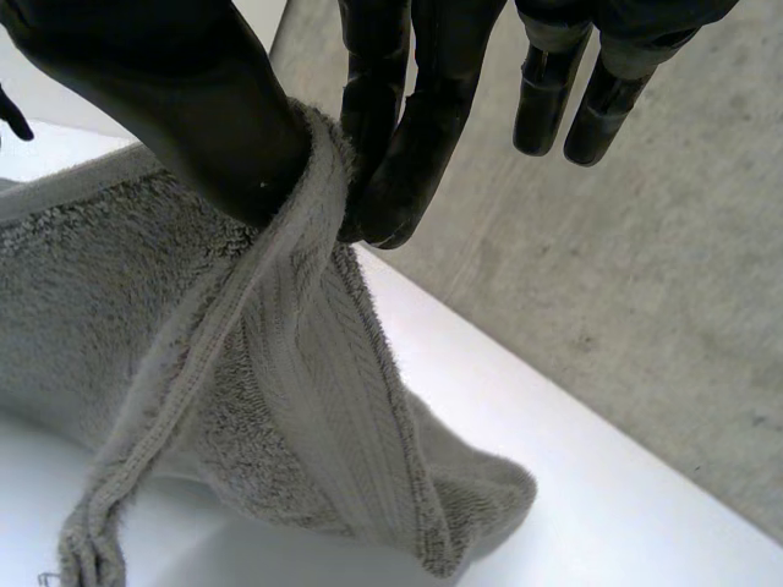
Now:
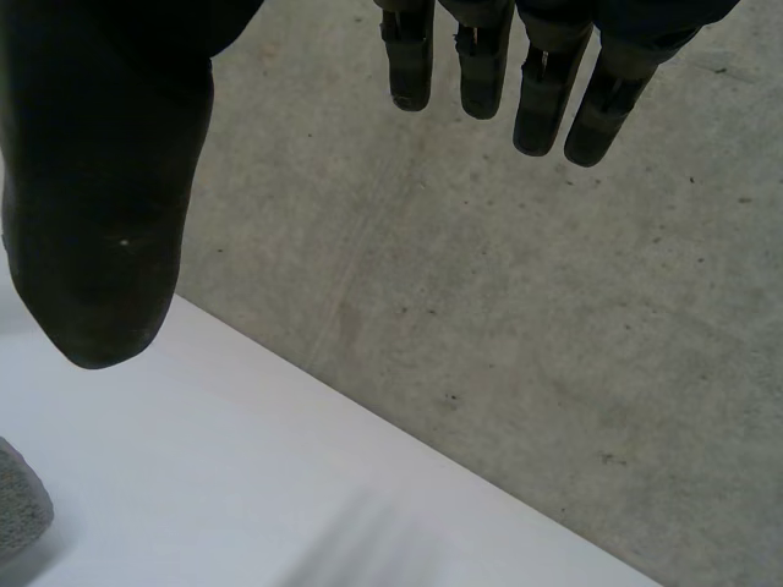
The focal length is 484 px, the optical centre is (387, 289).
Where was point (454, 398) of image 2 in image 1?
[588, 340]
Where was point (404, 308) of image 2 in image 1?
[545, 248]
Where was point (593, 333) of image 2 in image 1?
[757, 284]
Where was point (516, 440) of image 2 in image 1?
[652, 390]
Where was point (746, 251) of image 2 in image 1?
out of view
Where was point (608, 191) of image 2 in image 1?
out of view
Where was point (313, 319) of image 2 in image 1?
[455, 255]
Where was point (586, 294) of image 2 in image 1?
[753, 241]
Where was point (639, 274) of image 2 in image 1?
out of view
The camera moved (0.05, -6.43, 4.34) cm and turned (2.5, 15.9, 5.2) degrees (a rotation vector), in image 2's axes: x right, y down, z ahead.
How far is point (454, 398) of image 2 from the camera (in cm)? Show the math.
In image 1: (588, 340)
Lens distortion: small
Corrected for the turn = (588, 340) rotated by (-2.5, -15.9, -5.2) degrees = (449, 346)
Parallax in y = 346 - 398 = -52 px
Pixels from centre = 346 - 289 = 57 px
Depth = (focal length * move down - pixels from centre * move ahead) / parallax = (484 * (-6.43) - 57 * 4.34) / (-52) = (-3112.12 - 247.38) / (-52) = -3359.5 / (-52) = 64.6 cm
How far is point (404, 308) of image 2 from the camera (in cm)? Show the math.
In image 1: (545, 248)
Lens distortion: small
Corrected for the turn = (545, 248) rotated by (-2.5, -15.9, -5.2) degrees = (402, 263)
Parallax in y = 263 - 308 = -45 px
Pixels from centre = 263 - 289 = -26 px
Depth = (focal length * move down - pixels from centre * move ahead) / parallax = (484 * (-6.43) - (-26) * 4.34) / (-45) = (-3112.12 - (-112.84)) / (-45) = -2999.28 / (-45) = 66.7 cm
